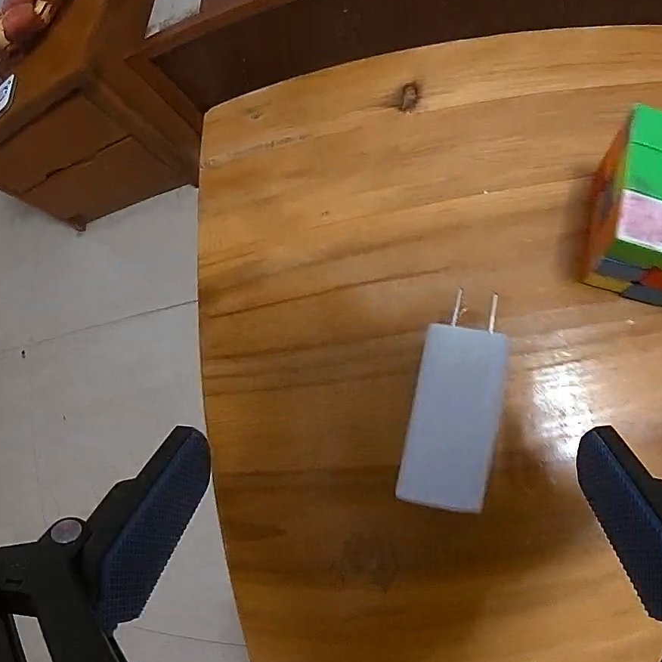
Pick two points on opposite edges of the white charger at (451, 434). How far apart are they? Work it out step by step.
Actual size ~ 5.4 cm
Edge pixels: (437, 507), (473, 328)
Apparent size = sqrt((473 - 437)**2 + (507 - 328)**2) = 183 px
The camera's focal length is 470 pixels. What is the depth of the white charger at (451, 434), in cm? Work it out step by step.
Depth = focal length * actual size / apparent size = 470 * 5.4 / 183 = 13.9 cm
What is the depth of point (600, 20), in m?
0.804
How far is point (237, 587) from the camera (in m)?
0.172
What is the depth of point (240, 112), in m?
0.227
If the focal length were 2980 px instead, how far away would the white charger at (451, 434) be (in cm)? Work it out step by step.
Depth = focal length * actual size / apparent size = 2980 * 5.4 / 183 = 87.9 cm
